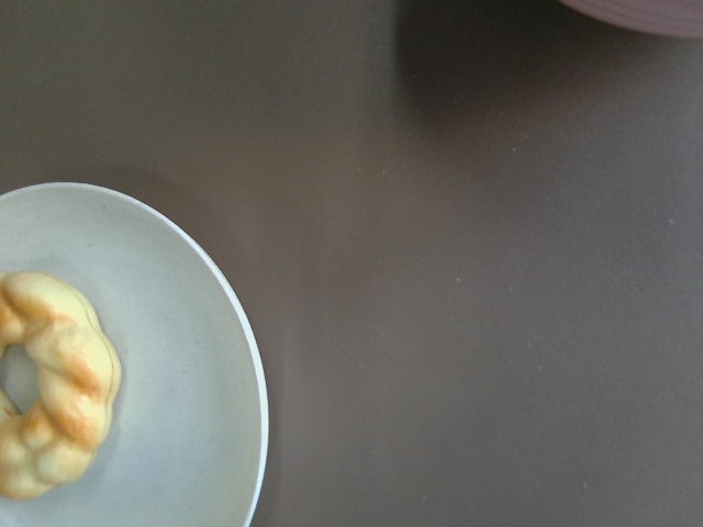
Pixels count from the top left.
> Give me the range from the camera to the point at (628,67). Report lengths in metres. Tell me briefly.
0.201 meters or so.
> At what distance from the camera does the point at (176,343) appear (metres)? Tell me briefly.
Roughly 0.236 meters from the viewpoint.
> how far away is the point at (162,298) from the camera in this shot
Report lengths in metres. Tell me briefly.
The camera is 0.236 meters from the point at (162,298).
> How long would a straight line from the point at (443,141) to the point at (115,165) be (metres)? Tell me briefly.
Estimated: 0.159 meters.
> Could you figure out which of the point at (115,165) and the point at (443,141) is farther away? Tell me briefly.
Probably the point at (115,165).
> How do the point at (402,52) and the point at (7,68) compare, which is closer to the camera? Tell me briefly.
That's the point at (402,52).
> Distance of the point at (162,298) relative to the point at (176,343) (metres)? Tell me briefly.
Close to 0.022 meters.
